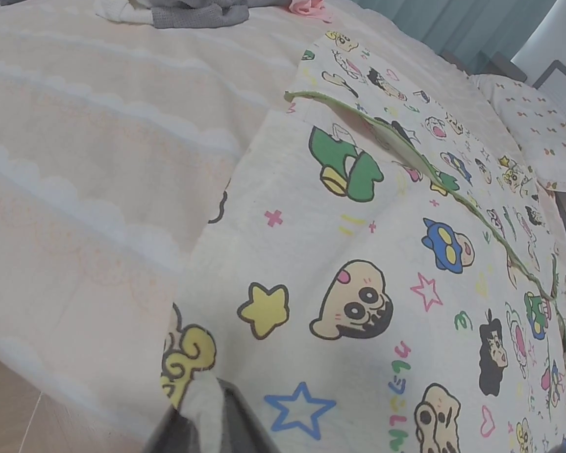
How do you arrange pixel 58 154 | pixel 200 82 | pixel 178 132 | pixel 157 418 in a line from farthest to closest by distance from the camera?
pixel 200 82 > pixel 178 132 > pixel 58 154 > pixel 157 418

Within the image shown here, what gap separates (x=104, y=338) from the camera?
0.079m

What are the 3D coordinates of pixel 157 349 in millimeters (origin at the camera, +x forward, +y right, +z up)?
(85, -48, -50)

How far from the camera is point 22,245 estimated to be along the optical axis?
0.249 ft

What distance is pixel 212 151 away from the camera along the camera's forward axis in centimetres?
14.4

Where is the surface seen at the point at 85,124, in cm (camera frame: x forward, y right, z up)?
(11.9, -11.5, 6.7)

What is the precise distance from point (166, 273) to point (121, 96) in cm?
13.5

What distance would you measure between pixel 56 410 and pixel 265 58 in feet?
2.174

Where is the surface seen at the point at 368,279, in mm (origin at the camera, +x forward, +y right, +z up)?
(140, 47, -28)

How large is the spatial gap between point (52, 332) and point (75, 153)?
0.097 metres

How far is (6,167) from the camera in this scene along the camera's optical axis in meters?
0.084

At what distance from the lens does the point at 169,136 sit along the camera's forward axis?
0.453 ft

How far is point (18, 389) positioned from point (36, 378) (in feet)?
1.645

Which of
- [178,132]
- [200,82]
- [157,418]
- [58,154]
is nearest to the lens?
[157,418]

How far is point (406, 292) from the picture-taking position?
0.483 feet

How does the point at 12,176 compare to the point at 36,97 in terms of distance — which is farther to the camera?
the point at 36,97

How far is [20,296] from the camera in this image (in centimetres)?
6.9

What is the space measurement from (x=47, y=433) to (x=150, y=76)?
618mm

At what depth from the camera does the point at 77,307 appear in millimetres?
78

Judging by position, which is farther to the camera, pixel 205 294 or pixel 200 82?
pixel 200 82

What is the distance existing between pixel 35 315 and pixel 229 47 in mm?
280

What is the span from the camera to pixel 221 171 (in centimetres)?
13.6

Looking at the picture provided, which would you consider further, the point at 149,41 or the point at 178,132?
the point at 149,41
